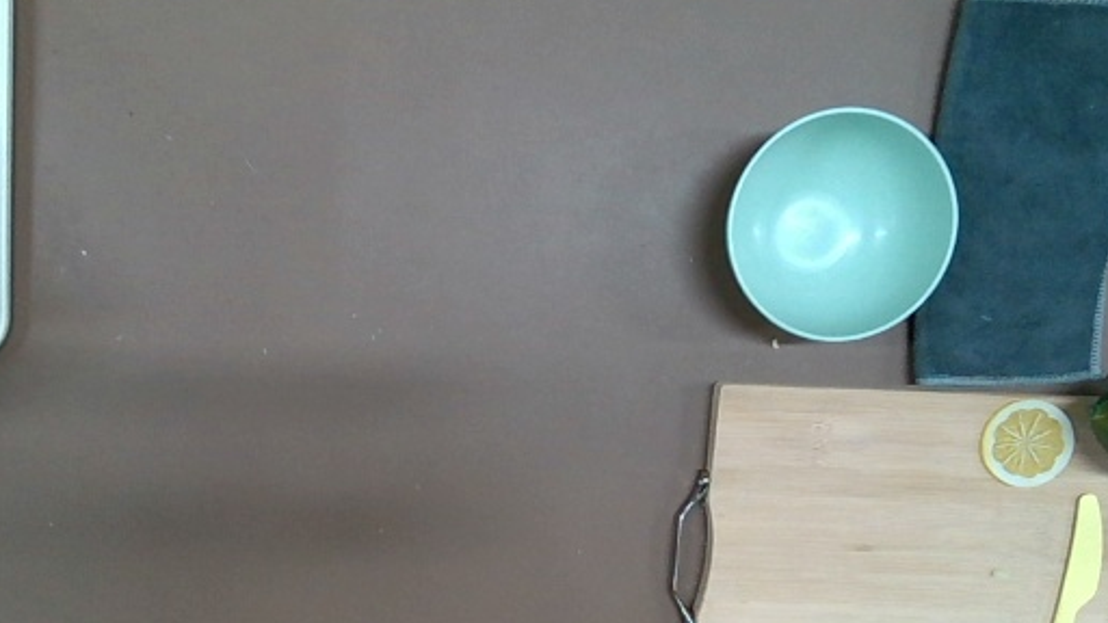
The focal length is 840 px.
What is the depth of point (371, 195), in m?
0.54
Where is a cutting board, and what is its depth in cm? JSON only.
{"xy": [886, 580], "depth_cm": 56.5}
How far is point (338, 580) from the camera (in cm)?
58.2
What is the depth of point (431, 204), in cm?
54.0
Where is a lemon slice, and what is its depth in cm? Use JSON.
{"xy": [1031, 438], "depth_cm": 54.3}
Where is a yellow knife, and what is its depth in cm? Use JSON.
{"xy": [1087, 537], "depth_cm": 55.5}
